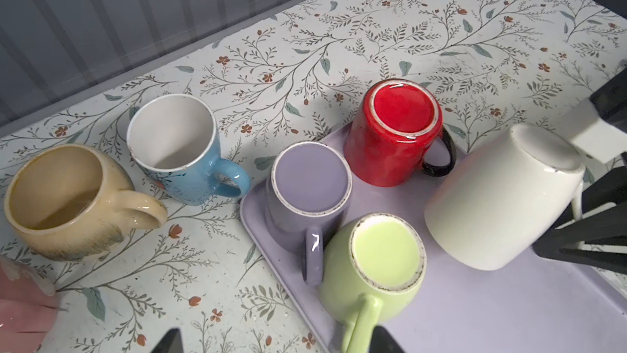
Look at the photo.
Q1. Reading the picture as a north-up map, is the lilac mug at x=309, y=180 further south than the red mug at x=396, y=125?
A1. yes

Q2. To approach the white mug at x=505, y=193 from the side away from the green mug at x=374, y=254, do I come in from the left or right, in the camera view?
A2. right

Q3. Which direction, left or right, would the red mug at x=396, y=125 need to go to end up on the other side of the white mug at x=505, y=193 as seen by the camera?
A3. right

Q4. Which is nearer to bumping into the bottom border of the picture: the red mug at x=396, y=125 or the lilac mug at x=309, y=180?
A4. the lilac mug

